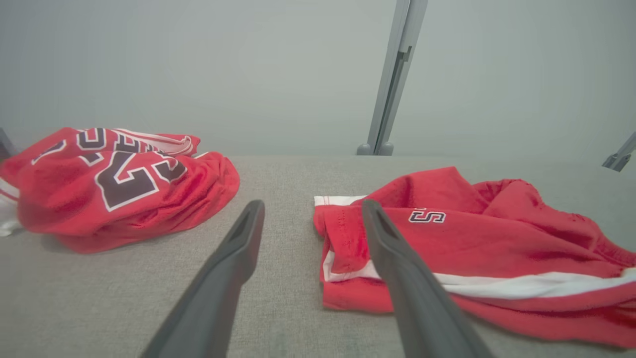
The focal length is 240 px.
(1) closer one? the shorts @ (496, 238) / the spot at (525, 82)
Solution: shorts @ (496, 238)
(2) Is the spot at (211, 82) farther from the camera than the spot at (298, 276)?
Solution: Yes.
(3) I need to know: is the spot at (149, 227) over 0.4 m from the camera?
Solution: No.
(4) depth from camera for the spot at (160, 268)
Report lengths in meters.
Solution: 0.208
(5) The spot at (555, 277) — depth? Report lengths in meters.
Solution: 0.179
